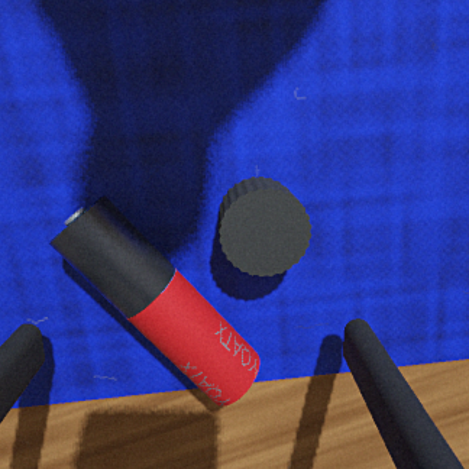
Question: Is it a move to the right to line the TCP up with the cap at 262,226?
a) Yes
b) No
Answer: a

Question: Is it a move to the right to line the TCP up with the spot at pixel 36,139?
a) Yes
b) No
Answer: b

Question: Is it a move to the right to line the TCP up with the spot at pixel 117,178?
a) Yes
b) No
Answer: b

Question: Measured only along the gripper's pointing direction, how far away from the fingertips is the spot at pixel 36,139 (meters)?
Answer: 0.009 m

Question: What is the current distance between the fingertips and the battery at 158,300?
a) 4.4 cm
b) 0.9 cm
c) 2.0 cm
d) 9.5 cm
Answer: c

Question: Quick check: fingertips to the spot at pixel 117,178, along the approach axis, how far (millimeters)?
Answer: 10 mm

